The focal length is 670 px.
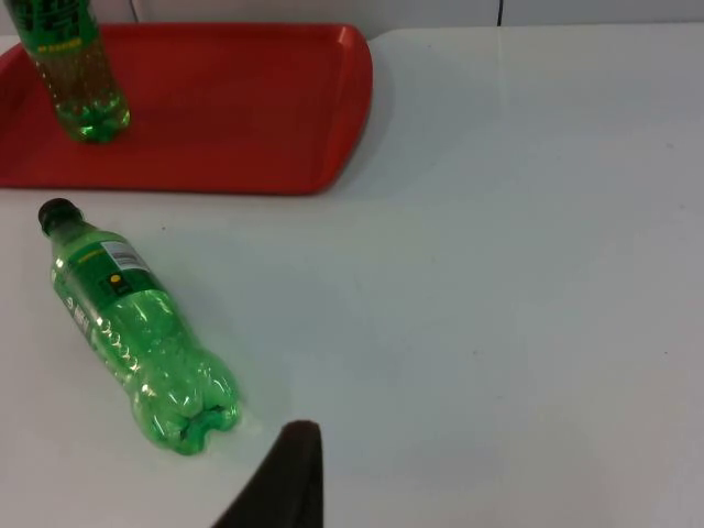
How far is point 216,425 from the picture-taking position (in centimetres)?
41.8

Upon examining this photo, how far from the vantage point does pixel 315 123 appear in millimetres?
631

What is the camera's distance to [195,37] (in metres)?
0.73

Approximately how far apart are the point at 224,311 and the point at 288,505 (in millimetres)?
420

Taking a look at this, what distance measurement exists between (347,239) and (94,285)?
19.4 centimetres

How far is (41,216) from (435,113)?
35.4 cm

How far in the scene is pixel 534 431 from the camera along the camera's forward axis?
1.379ft

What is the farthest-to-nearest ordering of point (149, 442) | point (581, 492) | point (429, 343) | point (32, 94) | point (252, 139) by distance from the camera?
point (32, 94), point (252, 139), point (429, 343), point (149, 442), point (581, 492)

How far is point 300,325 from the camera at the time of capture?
19.10 inches

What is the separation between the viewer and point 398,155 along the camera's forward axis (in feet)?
1.97

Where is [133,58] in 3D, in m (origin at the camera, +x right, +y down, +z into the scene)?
(-0.231, -0.239, 0.719)

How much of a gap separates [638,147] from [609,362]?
0.756 ft

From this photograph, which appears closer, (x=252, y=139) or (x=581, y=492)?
(x=581, y=492)

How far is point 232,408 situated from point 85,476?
100mm

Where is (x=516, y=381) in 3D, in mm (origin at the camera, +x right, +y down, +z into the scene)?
(109, 65, 444)

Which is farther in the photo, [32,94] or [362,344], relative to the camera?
[32,94]

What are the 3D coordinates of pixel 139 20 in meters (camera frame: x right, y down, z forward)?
(-0.232, -0.289, 0.742)

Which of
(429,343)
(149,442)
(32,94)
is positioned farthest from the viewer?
(32,94)

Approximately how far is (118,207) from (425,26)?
1.253 feet

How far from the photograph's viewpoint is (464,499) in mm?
395

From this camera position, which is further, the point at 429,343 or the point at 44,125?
the point at 44,125

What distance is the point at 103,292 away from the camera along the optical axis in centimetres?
43.9

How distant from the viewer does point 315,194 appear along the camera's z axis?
57.3 cm
